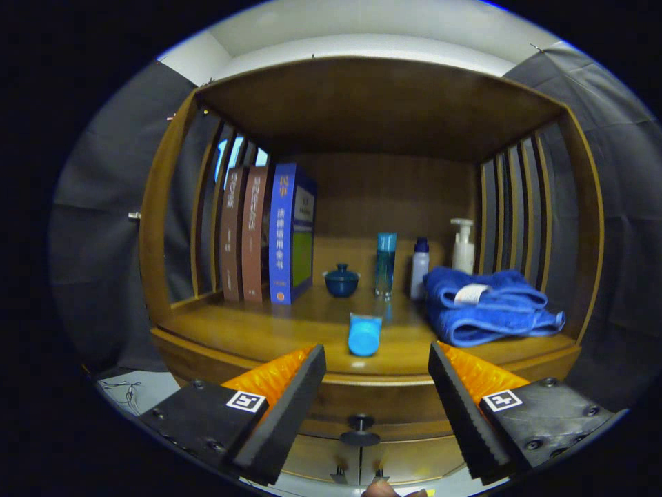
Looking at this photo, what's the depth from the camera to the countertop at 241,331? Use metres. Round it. Roughly 0.25m from the viewpoint.
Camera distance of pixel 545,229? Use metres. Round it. It's about 0.22m away.
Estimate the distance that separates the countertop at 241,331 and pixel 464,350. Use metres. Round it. Straight line: 0.26m.
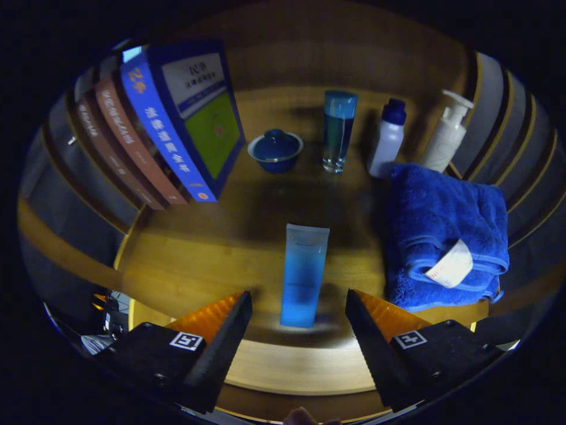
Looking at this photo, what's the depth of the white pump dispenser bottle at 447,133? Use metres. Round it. Roughly 0.16m from the viewpoint.
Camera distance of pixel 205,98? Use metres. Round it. It's about 0.18m away.
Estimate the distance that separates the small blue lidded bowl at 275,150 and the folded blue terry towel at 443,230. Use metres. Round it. Straight line: 0.21m.
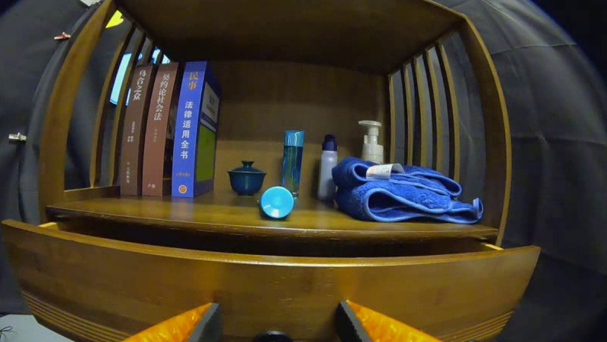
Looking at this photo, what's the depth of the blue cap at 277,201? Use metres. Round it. Roughly 0.23m from the viewpoint.
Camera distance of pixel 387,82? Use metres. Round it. It's about 0.57m away.
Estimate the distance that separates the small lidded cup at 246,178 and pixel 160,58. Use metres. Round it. Straight line: 0.36m.
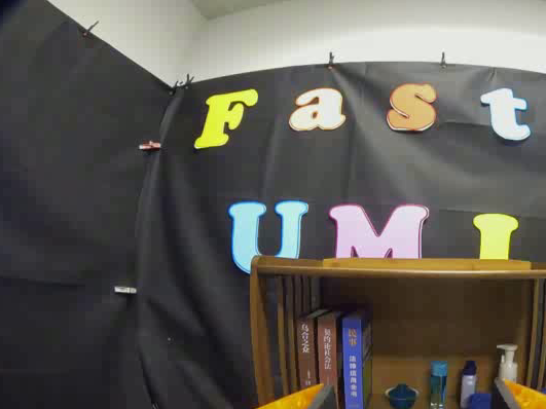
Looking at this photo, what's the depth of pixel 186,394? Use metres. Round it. Roughly 1.22m from the viewpoint.
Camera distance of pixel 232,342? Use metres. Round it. It's about 1.18m away.
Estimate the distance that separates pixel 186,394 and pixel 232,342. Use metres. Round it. Straight line: 0.41m.
